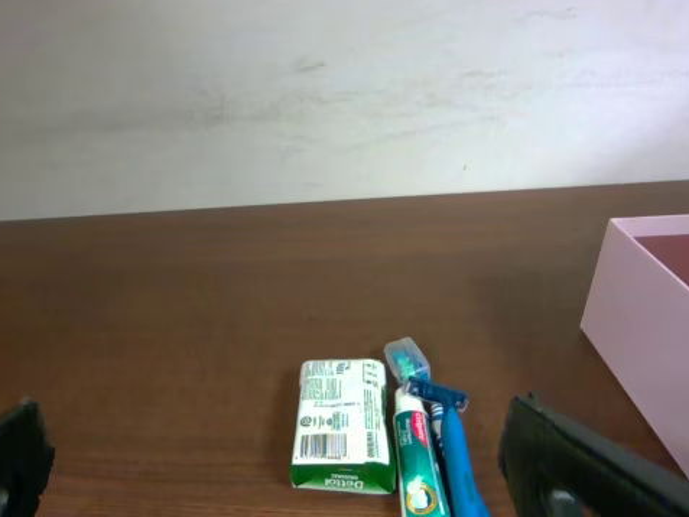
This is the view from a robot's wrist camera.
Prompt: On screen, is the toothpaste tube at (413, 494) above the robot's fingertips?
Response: No.

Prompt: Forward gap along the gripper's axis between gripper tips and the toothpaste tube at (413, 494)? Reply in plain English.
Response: The fingertips would draw level with the toothpaste tube at (413, 494) after a forward move of 9.2 cm.

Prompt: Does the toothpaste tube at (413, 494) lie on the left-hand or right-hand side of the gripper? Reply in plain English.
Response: Relative to the gripper, the toothpaste tube at (413, 494) is on the right.

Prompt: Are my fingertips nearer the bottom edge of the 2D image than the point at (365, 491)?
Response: No.

